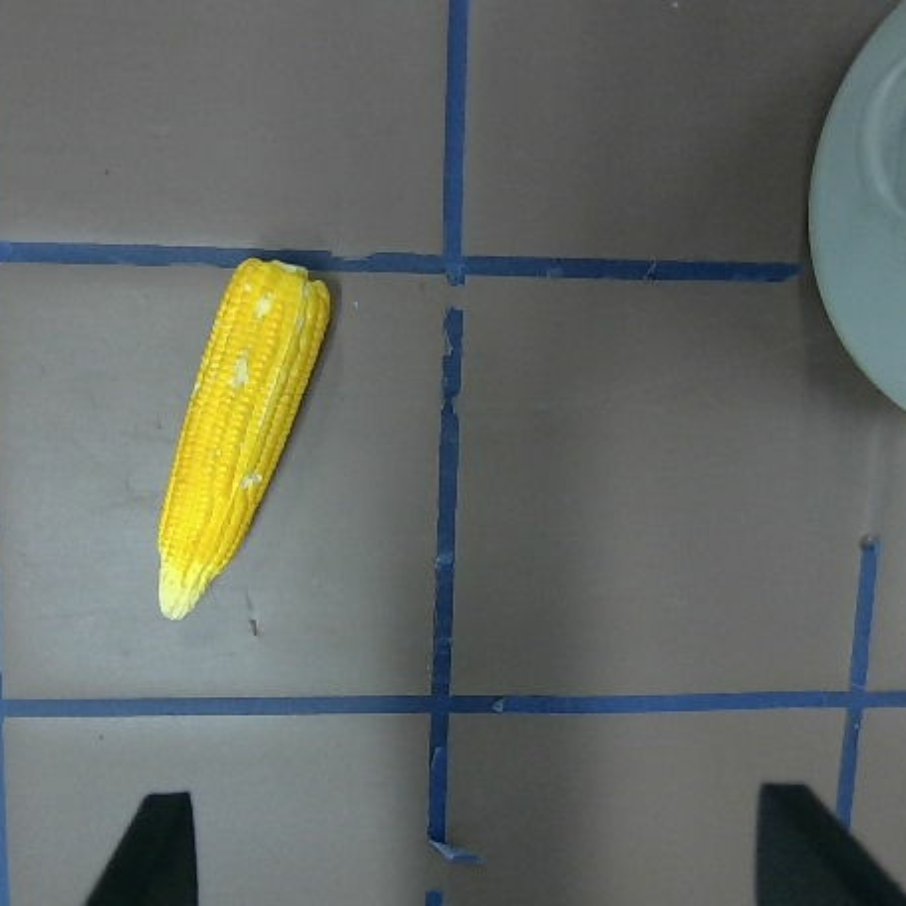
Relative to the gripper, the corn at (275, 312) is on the left.
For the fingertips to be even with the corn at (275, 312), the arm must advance 284 mm.
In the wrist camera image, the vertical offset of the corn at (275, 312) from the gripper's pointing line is 107 mm up.
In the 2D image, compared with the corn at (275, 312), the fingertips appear lower.
